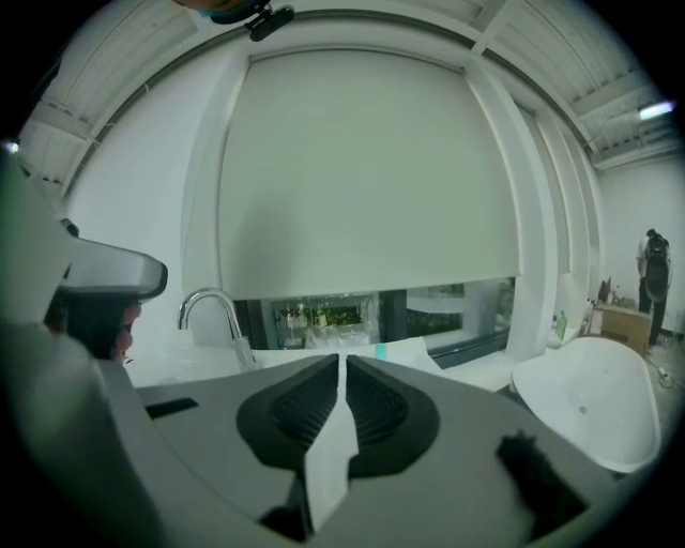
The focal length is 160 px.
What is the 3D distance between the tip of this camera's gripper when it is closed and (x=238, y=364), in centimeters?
48.3

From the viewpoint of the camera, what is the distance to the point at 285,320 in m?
1.047

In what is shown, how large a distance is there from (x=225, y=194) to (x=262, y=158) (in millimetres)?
220

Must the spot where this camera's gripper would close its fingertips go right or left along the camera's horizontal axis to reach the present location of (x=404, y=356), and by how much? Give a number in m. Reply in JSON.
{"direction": "right", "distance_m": 0.174}

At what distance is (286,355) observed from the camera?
42.6 centimetres

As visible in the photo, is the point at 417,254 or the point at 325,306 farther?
the point at 325,306

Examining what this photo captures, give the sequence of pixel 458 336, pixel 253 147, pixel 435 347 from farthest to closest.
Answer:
pixel 458 336
pixel 435 347
pixel 253 147

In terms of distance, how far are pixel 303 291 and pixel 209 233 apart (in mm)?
470

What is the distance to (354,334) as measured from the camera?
0.784 m

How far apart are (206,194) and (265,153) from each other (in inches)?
11.95

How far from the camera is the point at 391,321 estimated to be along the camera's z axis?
71.4 centimetres

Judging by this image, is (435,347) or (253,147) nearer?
(253,147)

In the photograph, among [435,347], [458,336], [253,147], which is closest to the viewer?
[253,147]

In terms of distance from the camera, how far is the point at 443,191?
0.594m

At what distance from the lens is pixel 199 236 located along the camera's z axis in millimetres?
487

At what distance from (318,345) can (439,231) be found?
0.754 metres

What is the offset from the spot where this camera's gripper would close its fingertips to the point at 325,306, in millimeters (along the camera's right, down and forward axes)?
(-120, 157, 915)

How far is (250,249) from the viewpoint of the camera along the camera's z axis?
578mm

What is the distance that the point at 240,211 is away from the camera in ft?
1.851

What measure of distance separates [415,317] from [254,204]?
1.326 meters

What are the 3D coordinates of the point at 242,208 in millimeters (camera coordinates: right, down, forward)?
(-420, -269, 563)

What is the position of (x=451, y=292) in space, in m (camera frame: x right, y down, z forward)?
(0.892, 0.157, 1.215)

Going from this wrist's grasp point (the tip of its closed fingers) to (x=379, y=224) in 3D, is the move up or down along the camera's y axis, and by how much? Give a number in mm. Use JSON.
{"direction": "up", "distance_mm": 244}

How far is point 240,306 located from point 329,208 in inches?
25.07

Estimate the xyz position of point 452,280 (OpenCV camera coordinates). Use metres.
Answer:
(0.463, 0.029, 0.625)

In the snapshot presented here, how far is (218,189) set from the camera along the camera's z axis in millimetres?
553

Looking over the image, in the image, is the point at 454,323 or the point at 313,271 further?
the point at 454,323
